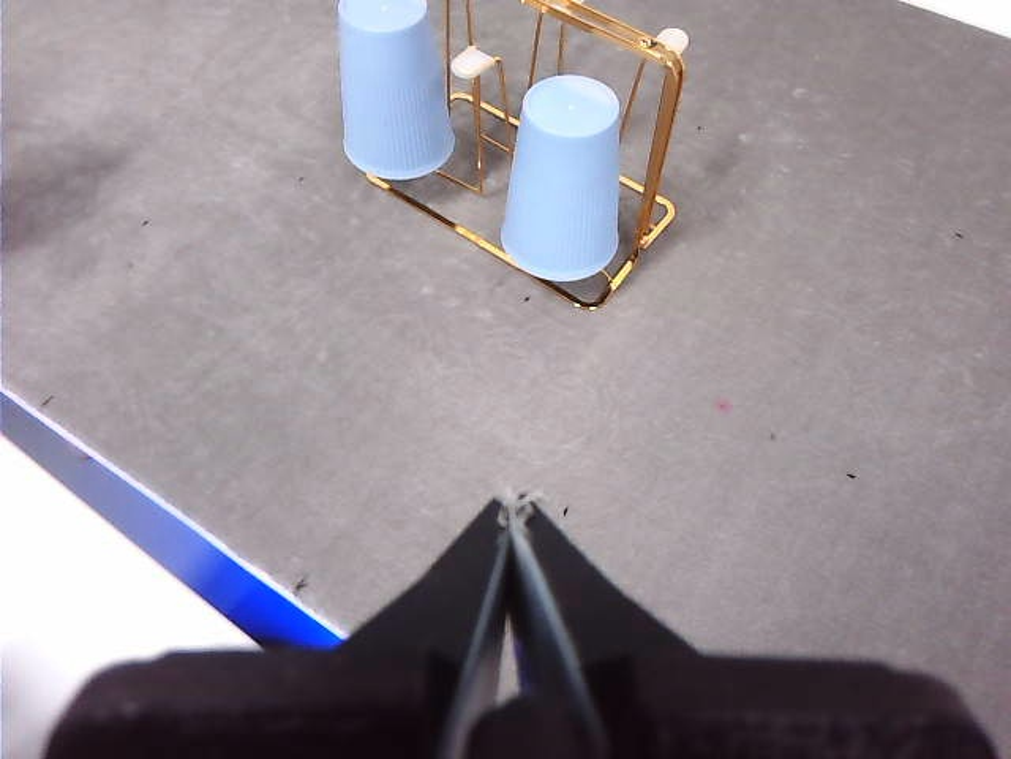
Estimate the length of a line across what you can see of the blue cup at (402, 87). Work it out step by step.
Actual size ≈ 6.9 cm
Endpoints: (341, 92), (445, 85)
Apparent size = √((445 - 341)² + (92 - 85)²) = 104 px
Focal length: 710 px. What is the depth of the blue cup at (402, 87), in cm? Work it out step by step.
Depth = focal length × actual size / apparent size = 710 × 6.9 / 104 = 47.1 cm
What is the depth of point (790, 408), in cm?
48.0
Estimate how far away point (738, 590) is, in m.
0.420
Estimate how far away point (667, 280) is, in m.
0.531
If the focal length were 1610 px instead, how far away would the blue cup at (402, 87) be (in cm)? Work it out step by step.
Depth = focal length × actual size / apparent size = 1610 × 6.9 / 104 = 106.8 cm
